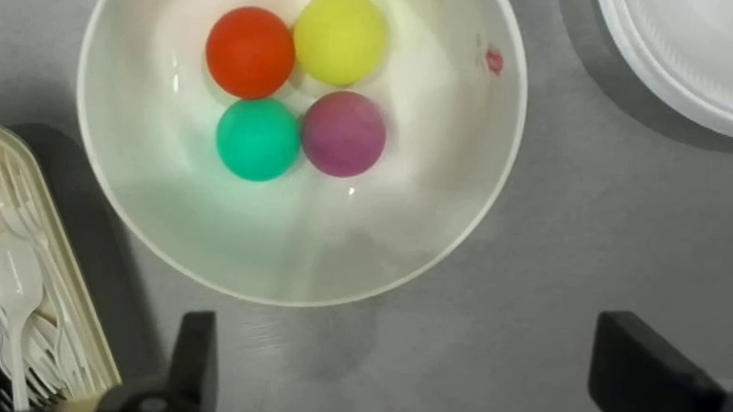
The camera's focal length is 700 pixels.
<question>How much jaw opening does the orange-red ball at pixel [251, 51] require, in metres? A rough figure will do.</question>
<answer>Looks like 0.04 metres.</answer>
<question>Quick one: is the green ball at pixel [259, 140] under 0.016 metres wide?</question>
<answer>no</answer>
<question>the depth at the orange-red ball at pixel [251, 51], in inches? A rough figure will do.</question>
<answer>I'd estimate 12 inches.</answer>
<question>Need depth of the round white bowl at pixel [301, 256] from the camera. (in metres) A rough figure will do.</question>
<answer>Somewhere near 0.34 metres.</answer>
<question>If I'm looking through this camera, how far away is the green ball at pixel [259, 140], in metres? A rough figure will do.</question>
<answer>It's about 0.32 metres away.</answer>
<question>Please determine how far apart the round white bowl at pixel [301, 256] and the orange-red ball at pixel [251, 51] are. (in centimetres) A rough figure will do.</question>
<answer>Approximately 10 centimetres.</answer>
